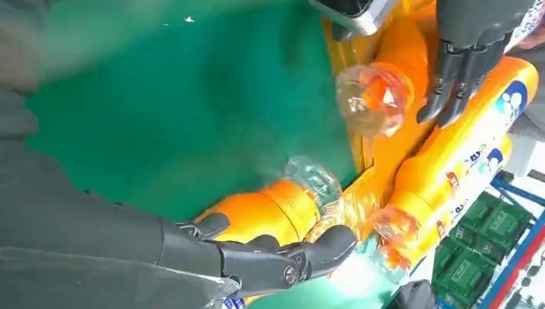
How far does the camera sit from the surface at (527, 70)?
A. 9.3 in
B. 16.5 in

B.

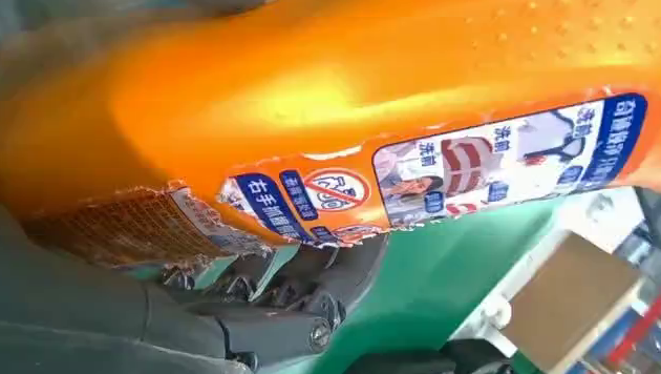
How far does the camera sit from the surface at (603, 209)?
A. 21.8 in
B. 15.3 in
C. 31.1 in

C.

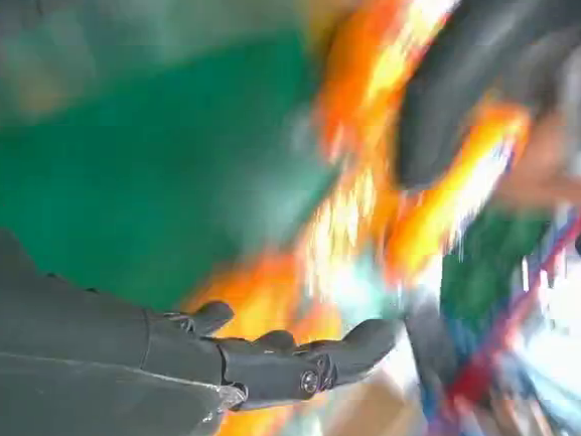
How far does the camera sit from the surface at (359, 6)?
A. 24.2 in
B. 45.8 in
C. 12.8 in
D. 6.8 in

C.

